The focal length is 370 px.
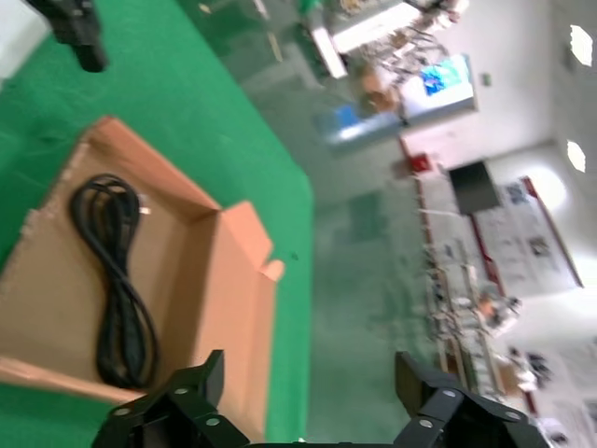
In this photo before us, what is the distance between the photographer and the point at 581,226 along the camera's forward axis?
5.082 m

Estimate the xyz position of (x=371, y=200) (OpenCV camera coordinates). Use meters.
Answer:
(0.850, -0.305, 4.363)

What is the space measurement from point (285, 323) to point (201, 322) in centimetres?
27.4

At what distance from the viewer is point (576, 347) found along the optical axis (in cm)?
430.9

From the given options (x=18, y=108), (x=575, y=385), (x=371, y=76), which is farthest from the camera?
(x=371, y=76)

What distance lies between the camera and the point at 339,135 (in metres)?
4.227

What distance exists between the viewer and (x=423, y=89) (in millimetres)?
5624

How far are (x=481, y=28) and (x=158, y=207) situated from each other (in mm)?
5852

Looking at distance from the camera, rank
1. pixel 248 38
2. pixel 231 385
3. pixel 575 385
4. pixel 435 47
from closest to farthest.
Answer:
pixel 231 385 < pixel 248 38 < pixel 575 385 < pixel 435 47

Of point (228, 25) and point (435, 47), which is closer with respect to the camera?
point (228, 25)

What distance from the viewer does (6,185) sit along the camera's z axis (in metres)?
0.313

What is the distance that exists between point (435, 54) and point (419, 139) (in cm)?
139.1

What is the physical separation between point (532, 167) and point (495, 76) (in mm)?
1633

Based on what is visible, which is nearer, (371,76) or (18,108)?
(18,108)

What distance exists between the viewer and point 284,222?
0.756 m

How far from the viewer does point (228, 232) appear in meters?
0.507

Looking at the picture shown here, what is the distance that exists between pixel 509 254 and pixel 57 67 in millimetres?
5911

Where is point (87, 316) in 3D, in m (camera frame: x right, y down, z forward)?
(-0.204, 0.087, 0.347)

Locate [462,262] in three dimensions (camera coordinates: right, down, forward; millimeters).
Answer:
(2437, 556, 5485)

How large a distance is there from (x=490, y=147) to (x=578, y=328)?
10.009ft

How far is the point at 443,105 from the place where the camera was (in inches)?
225.44

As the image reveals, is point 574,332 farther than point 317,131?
Yes

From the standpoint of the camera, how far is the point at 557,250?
5.038 meters
